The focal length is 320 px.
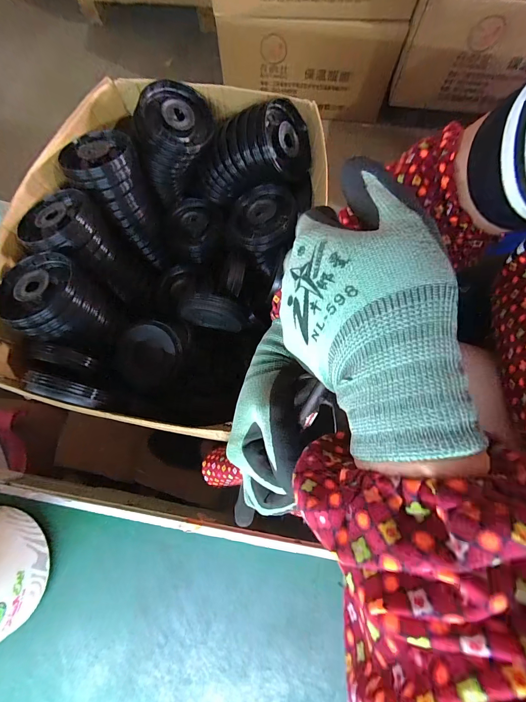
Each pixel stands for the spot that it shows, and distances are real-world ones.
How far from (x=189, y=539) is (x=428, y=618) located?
38.8cm

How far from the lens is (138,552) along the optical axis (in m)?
0.426

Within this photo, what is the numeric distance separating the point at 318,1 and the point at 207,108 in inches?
51.85

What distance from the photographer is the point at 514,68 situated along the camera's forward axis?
1.423 metres

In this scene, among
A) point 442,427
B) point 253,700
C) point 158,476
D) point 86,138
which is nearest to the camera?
point 442,427

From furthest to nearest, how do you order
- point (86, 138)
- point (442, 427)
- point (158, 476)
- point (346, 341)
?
point (158, 476) > point (86, 138) > point (346, 341) > point (442, 427)

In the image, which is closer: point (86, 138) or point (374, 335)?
point (374, 335)

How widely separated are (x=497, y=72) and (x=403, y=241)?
6.628 feet

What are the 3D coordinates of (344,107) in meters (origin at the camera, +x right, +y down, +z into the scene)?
(0.476, -1.422, 1.837)

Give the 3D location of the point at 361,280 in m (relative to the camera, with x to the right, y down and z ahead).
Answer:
(0.044, -0.031, 0.141)

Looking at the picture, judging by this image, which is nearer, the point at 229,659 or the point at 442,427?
the point at 442,427

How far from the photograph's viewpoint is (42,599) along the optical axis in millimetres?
408

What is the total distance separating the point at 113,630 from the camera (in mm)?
409

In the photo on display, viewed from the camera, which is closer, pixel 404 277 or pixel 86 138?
pixel 404 277

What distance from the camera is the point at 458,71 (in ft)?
4.611

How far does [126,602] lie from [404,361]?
1.612ft

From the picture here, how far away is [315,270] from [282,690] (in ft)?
1.679

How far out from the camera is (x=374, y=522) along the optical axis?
125 mm

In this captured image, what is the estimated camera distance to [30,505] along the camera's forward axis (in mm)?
435

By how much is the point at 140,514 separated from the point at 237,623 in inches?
7.39

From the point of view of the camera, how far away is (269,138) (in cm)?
63.8

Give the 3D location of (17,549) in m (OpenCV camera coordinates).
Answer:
(-0.295, 0.239, 0.379)

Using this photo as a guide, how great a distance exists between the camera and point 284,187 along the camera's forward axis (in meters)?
0.709
